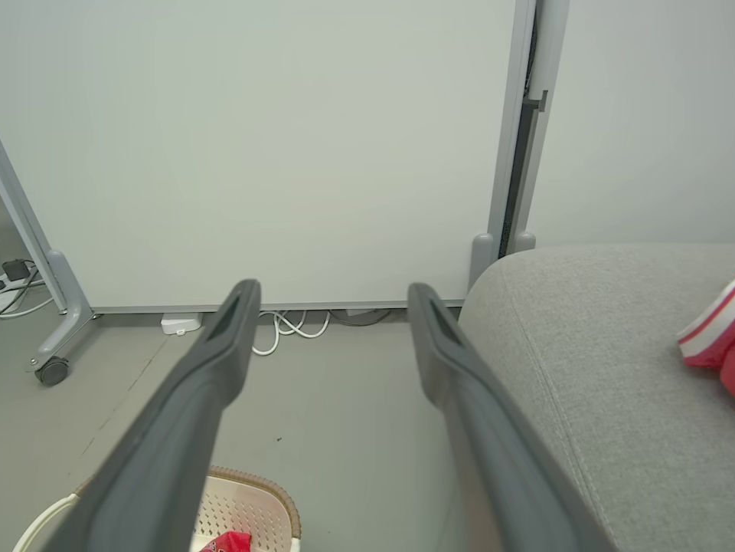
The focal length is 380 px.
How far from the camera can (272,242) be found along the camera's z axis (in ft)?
2.527

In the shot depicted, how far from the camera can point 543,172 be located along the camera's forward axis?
692 mm

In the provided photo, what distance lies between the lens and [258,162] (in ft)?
2.233

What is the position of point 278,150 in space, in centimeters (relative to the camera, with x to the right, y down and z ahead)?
(-16.3, -22.8, 66.9)

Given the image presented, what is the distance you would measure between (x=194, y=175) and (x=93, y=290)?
0.424 meters

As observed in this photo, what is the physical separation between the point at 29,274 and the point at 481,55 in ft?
4.770

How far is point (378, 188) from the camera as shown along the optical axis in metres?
0.708

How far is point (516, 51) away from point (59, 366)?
1.077 m

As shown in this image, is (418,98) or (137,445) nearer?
(137,445)

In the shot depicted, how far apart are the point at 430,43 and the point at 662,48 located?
1.160 ft

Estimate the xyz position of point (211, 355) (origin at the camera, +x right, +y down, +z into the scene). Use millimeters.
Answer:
(-33, 17, 77)

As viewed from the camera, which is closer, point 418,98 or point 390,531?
point 390,531

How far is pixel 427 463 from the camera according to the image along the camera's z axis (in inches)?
23.90

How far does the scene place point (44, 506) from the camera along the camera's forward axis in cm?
53.5

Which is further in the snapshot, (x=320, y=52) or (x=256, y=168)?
(x=256, y=168)

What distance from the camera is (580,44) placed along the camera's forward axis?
1.905 feet

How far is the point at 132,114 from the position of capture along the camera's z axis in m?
0.631

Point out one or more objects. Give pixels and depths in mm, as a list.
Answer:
- basket (256, 499): 437 mm
- seat (615, 367): 304 mm
